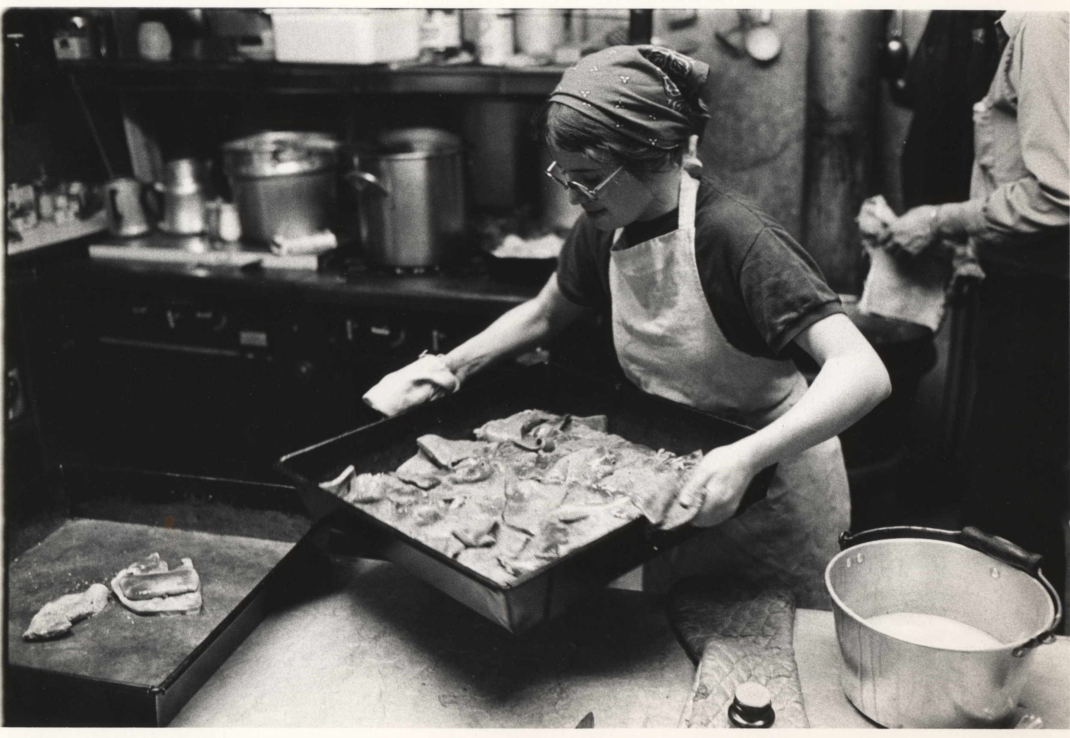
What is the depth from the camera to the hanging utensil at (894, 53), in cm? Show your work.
Opposite edges: (893, 10), (896, 103)
Actual size across the view ≈ 37.7 cm
Size in the image = √((896 − 893)² + (103 − 10)²) = 93 px
Focal length ≈ 940 px
Distance from the camera = focal length × actual size ÷ size in the image = 940 × 37.7 ÷ 93 = 381.1 cm
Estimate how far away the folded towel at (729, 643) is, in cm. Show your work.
Opposite edges: (730, 577), (730, 727)
Actual size across the view ≈ 27.1 cm
Size in the image = 727 − 577 = 150 px
Distance from the camera = focal length × actual size ÷ size in the image = 940 × 27.1 ÷ 150 = 169.8 cm
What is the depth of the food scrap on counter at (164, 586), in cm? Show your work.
Opposite edges: (110, 583), (199, 583)
Actual size across the view ≈ 18.0 cm
Size in the image = 199 − 110 = 89 px
Distance from the camera = focal length × actual size ÷ size in the image = 940 × 18.0 ÷ 89 = 190.1 cm
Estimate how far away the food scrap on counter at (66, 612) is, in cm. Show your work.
Opposite edges: (24, 639), (105, 586)
Actual size across the view ≈ 18.7 cm
Size in the image = √((105 − 24)² + (639 − 586)²) = 97 px
Distance from the camera = focal length × actual size ÷ size in the image = 940 × 18.7 ÷ 97 = 181.2 cm
